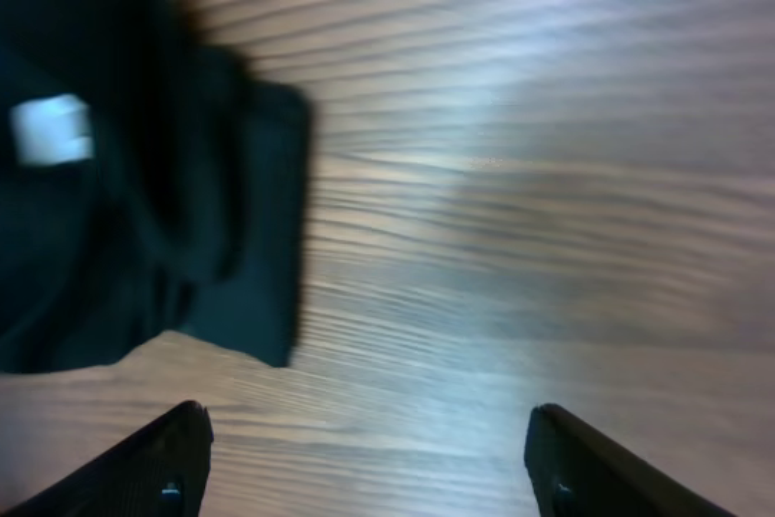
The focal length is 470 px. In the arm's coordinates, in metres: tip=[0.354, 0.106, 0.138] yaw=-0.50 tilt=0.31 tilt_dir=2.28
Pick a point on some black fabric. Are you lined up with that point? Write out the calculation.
Black fabric: pixel (111, 249)
Where the gripper would land: (456, 238)
Offset right in the picture ≈ -0.198 m
Offset up in the picture ≈ -0.019 m
Picture right, in the arm's axes = (cos(yaw), sin(yaw)) = (cos(-0.50), sin(-0.50)) = (0.878, -0.479)
Picture up, in the arm's axes = (-sin(yaw), cos(yaw)) = (0.479, 0.878)
Move = offset right * picture right + offset up * picture up = -0.198 * (0.878, -0.479) + (-0.019) * (0.479, 0.878) = (-0.183, 0.078) m
Target = tip + move = (0.354, 0.106) + (-0.183, 0.078) = (0.171, 0.184) m
Distance to move = sqrt((-0.183)^2 + 0.078^2) = 0.199 m
Lined up (within 0.02 m)? 0.199 >= 0.02, so no
